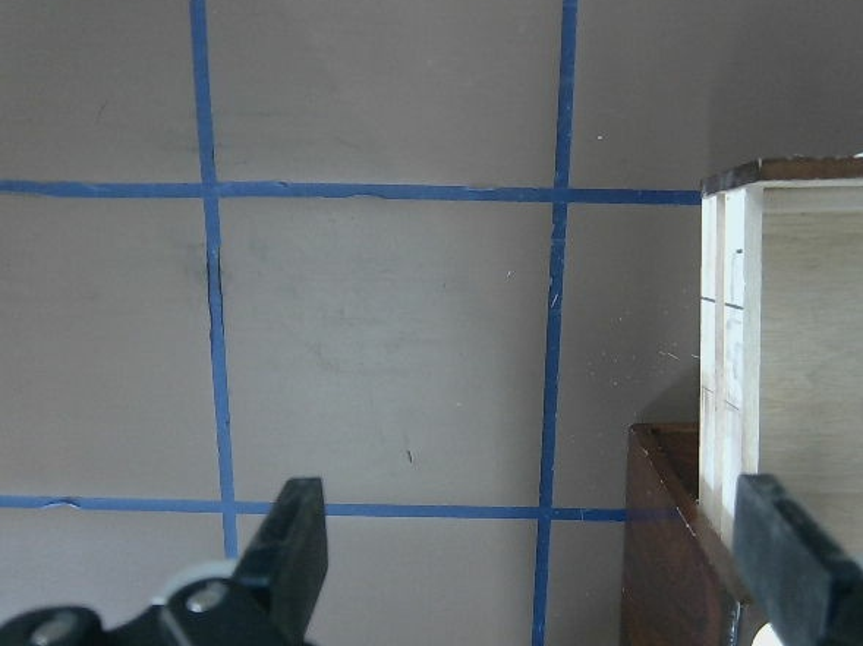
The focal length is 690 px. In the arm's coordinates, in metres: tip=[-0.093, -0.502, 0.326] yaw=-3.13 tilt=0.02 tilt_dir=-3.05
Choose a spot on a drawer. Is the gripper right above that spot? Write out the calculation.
Drawer: pixel (821, 347)
Where the gripper would land: (499, 276)
Offset right in the picture: about 0.171 m
Offset up in the picture: about -0.024 m
Picture right, in the arm's axes = (cos(yaw), sin(yaw)) = (cos(-3.13), sin(-3.13)) = (-1.000, -0.012)
Picture up, in the arm's axes = (-sin(yaw), cos(yaw)) = (0.012, -1.000)
Move = offset right * picture right + offset up * picture up = 0.171 * (-1.000, -0.012) + (-0.024) * (0.012, -1.000) = (-0.171, 0.022) m
Goal = tip + move = (-0.093, -0.502) + (-0.171, 0.022) = (-0.264, -0.480) m
Distance to move = sqrt((-0.171)^2 + 0.022^2) = 0.172 m
Lined up (within 0.02 m)? 0.172 >= 0.02, so no
